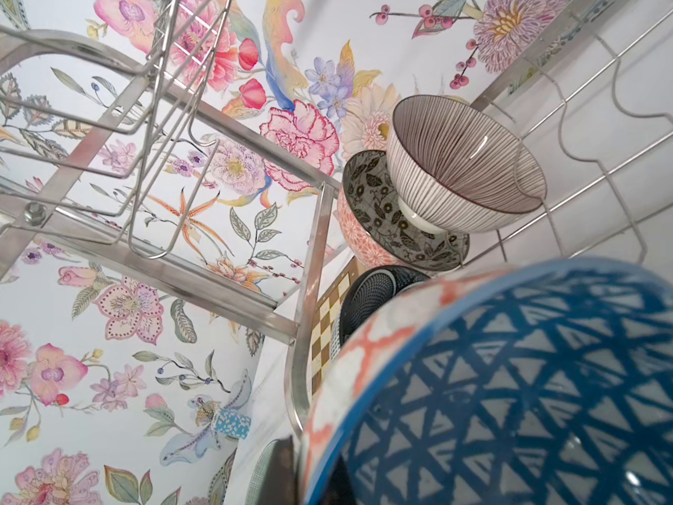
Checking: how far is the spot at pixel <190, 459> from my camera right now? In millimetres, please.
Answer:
716 mm.
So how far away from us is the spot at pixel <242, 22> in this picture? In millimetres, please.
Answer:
436 mm.
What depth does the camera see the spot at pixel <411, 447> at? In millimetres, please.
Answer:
128 mm.
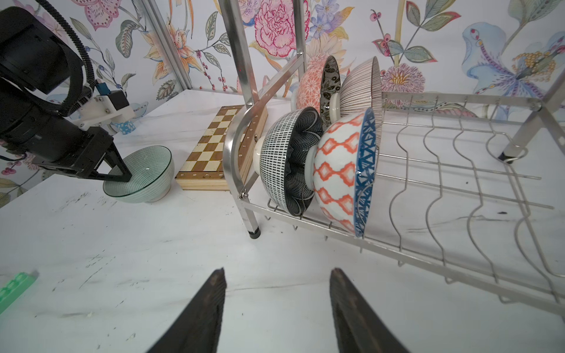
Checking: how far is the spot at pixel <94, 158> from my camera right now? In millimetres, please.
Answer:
282 mm.
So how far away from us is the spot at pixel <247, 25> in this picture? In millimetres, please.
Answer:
532 mm.
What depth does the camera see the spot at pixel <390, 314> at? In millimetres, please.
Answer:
197 mm.
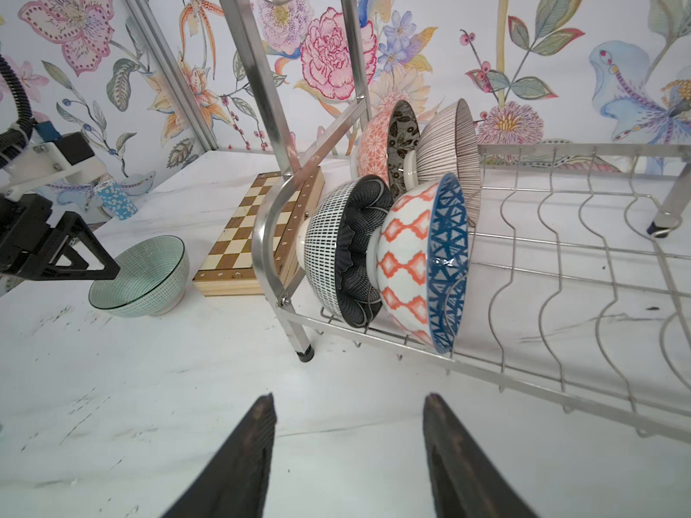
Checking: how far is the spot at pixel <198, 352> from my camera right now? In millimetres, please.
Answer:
327 mm.
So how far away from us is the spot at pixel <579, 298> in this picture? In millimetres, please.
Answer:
275 mm.
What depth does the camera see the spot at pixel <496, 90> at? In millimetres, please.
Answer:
420 mm.
